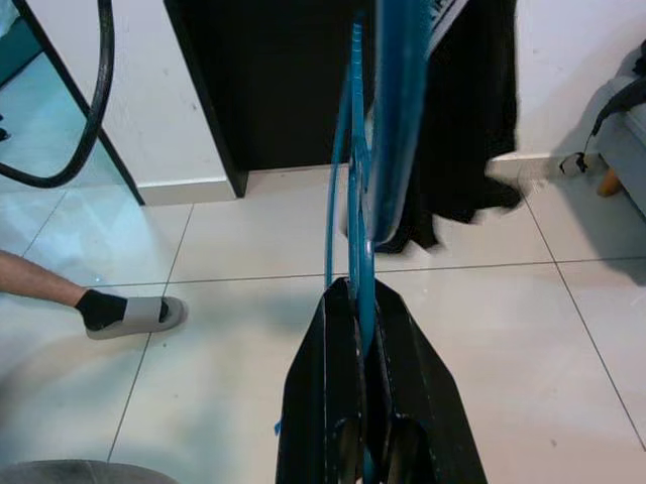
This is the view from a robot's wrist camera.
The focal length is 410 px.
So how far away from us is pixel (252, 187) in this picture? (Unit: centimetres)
137.5 cm

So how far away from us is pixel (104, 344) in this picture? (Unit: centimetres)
106.4 cm

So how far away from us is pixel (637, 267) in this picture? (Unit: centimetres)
101.0 cm

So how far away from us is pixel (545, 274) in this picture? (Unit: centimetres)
102.6 cm

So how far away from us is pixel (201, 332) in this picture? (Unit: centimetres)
105.4 cm

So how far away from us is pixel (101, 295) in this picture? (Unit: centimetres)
106.6 cm

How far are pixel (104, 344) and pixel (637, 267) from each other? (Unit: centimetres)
137.7 cm

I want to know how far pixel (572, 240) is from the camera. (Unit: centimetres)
108.4 cm

